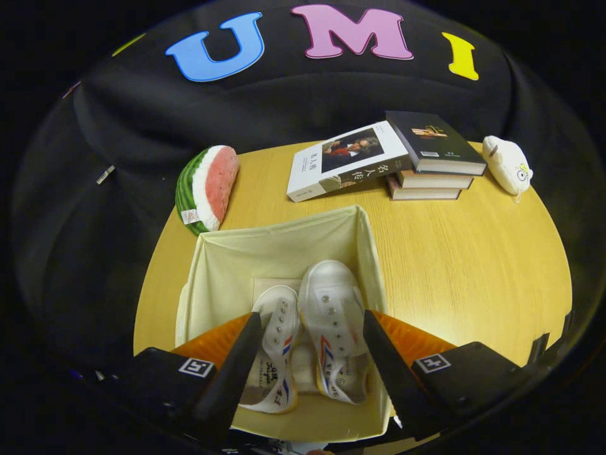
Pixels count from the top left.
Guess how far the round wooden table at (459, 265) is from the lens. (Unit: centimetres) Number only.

29.3

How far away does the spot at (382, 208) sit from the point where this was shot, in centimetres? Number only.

41.1

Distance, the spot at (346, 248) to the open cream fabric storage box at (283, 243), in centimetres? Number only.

7.9

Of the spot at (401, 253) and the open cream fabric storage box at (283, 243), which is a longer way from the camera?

spot at (401, 253)

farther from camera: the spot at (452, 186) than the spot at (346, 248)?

Yes

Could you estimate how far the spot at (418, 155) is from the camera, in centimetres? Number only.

31.3

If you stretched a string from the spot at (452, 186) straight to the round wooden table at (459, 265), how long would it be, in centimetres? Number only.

19.0

